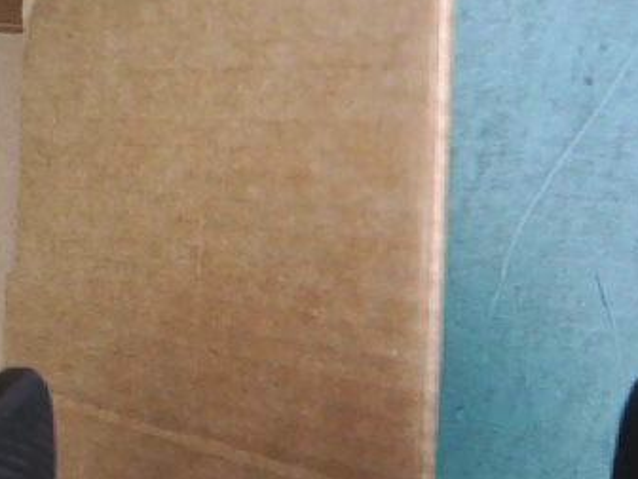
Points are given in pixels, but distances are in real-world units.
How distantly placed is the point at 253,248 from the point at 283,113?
2.2 cm

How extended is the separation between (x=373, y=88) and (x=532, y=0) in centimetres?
12.6

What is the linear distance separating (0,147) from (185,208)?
0.113m

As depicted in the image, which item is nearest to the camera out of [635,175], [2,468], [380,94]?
[2,468]

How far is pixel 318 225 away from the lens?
0.143m

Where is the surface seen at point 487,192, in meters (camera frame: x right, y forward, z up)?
(0.044, 0.244, 0.012)

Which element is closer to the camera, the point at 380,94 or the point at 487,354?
the point at 380,94

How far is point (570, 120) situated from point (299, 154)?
12.1cm

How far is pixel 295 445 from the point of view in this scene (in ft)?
0.478

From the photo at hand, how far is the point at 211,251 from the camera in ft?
0.514

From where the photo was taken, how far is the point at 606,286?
0.241 m

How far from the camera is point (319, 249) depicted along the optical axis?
0.142 meters

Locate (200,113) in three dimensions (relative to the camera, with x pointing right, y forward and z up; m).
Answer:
(-0.020, 0.158, 0.021)

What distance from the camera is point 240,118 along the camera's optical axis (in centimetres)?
15.3

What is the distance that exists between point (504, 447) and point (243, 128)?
12.9 centimetres

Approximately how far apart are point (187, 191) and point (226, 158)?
0.035 ft

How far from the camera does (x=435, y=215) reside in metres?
0.131

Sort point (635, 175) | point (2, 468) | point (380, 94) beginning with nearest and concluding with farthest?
point (2, 468), point (380, 94), point (635, 175)

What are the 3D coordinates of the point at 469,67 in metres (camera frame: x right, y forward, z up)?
(0.040, 0.245, 0.045)

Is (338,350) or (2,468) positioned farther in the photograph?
(338,350)

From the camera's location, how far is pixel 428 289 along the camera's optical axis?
132 millimetres

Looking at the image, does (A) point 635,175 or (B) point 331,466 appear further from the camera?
(A) point 635,175

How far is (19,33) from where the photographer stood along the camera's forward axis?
0.833 feet
